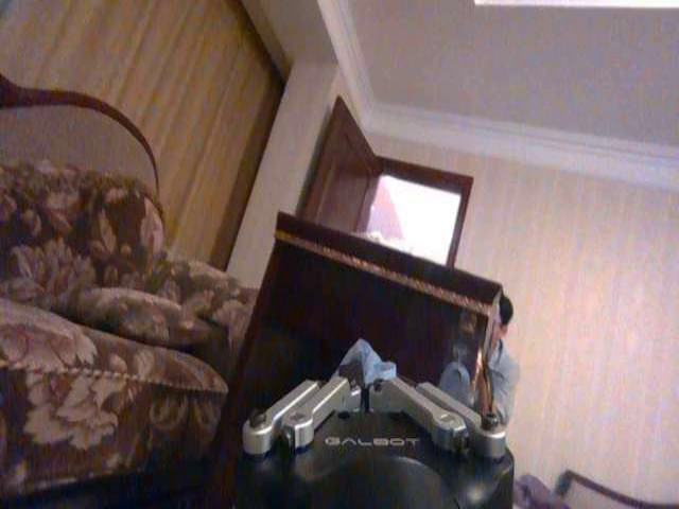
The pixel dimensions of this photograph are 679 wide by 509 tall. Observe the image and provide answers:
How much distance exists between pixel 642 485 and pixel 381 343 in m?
2.798

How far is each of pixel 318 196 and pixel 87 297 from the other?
5.727 ft

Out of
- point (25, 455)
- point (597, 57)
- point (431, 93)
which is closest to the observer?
point (25, 455)

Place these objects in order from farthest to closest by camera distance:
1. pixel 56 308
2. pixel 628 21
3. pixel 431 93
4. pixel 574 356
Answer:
pixel 431 93 → pixel 574 356 → pixel 628 21 → pixel 56 308

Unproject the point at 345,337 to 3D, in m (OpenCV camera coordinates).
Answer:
(0.005, 0.114, 0.667)

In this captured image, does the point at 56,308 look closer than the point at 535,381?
Yes

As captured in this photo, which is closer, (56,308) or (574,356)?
(56,308)

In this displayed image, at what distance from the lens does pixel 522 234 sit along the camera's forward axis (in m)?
2.953

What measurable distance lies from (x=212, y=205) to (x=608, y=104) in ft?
10.828

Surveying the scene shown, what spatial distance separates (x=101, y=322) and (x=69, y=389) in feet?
1.358

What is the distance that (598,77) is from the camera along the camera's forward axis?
244.0cm

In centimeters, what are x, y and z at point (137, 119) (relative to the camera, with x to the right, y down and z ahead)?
(-141.4, -72.1, 236.5)

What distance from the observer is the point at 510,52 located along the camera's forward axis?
2548mm

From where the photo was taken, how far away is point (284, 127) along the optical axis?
9.753 ft

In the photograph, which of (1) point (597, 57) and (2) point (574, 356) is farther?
(2) point (574, 356)

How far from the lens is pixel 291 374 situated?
69.1cm

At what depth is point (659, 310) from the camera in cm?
252.4

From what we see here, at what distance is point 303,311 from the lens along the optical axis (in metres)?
0.707

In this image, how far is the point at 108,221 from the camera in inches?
55.46

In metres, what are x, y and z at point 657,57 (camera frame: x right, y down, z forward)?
(2.008, -0.962, 2.186)

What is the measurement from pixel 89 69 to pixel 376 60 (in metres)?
2.178

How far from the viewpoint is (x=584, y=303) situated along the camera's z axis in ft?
8.825

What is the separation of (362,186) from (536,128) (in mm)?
1592
